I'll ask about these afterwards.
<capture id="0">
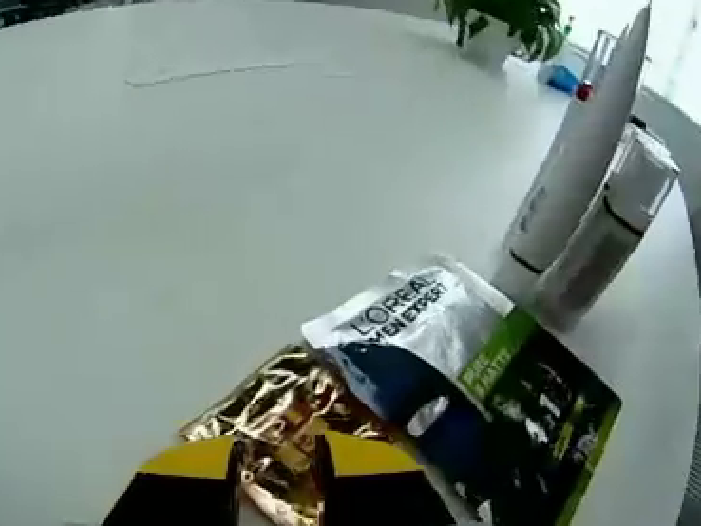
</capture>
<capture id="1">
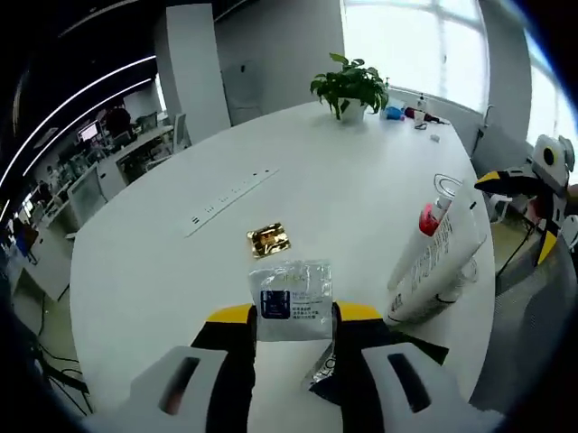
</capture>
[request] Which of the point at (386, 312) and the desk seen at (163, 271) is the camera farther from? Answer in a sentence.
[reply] Comparing how far the point at (386, 312) and the desk seen at (163, 271) are from the camera, the farther is the desk seen at (163, 271).
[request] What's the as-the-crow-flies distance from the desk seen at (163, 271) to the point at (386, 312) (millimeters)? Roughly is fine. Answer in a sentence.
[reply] Measured in 3D, the distance from the desk seen at (163, 271) to the point at (386, 312) is 374 mm.
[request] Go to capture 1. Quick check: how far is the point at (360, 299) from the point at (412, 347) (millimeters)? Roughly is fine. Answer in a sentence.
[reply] The real-world distance between the point at (360, 299) and the point at (412, 347) is approximately 194 mm.
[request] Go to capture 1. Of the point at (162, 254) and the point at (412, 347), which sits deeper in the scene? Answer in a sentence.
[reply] As for the point at (162, 254) and the point at (412, 347), the farther away is the point at (162, 254).
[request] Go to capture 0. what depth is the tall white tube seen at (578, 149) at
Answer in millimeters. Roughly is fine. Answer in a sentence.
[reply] In camera coordinates, the tall white tube seen at (578, 149) has a depth of 167 mm.
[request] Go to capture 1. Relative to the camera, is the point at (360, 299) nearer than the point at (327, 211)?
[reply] yes
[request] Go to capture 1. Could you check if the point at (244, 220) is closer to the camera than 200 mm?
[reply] no
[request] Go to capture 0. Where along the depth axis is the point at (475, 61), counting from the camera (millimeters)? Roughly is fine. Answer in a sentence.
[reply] The point at (475, 61) is at a depth of 875 mm.
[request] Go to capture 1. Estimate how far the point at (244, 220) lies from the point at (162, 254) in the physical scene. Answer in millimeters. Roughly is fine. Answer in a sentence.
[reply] The Euclidean distance from the point at (162, 254) to the point at (244, 220) measures 191 mm.
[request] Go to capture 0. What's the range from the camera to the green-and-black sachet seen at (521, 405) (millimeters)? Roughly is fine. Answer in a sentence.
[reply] The depth at the green-and-black sachet seen at (521, 405) is 177 mm.
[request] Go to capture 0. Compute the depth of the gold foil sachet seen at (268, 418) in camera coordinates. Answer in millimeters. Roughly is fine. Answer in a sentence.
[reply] Looking through the camera, the gold foil sachet seen at (268, 418) is about 145 mm away.
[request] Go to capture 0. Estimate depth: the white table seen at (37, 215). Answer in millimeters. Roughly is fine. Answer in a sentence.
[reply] From the lens, the white table seen at (37, 215) is about 185 mm away.
